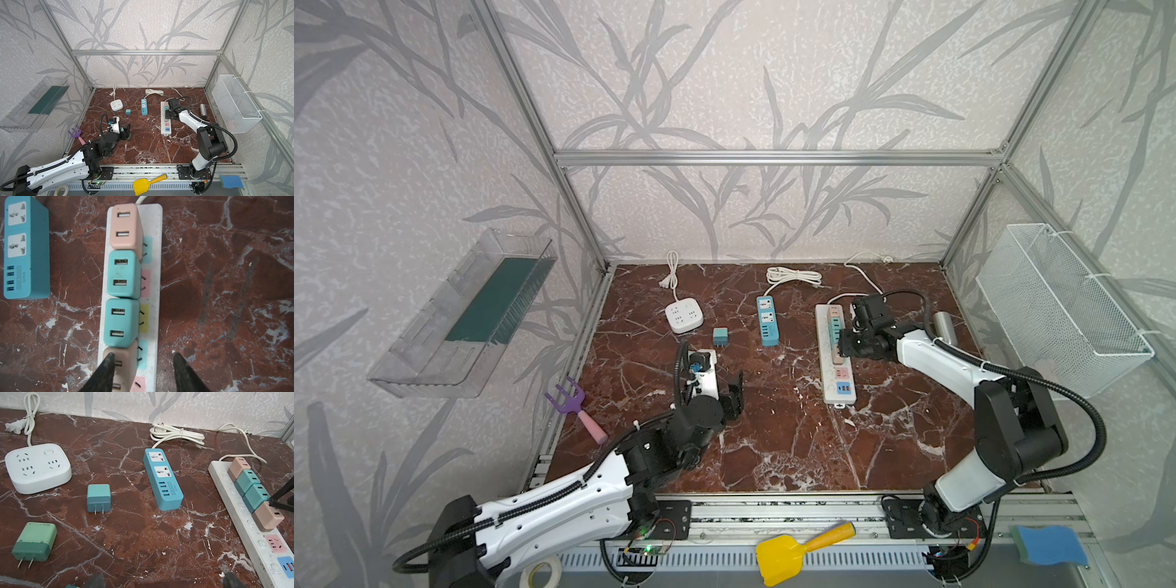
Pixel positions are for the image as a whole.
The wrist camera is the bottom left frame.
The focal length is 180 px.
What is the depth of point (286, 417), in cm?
76.1
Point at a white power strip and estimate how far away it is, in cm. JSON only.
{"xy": [279, 585], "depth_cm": 29.3}
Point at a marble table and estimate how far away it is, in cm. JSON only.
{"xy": [158, 543], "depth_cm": 32.5}
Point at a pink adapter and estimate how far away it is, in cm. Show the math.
Location: (268, 517)
Endpoints: (258, 526), (275, 508)
Apparent size = sqrt((275 - 258)^2 + (526 - 508)^2) = 25 px
True size ≈ 4.7 cm
Depth = focal length * true size / apparent size = 180 * 4.7 / 25 = 33.8 cm
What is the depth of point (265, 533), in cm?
36.1
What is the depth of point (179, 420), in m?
0.664
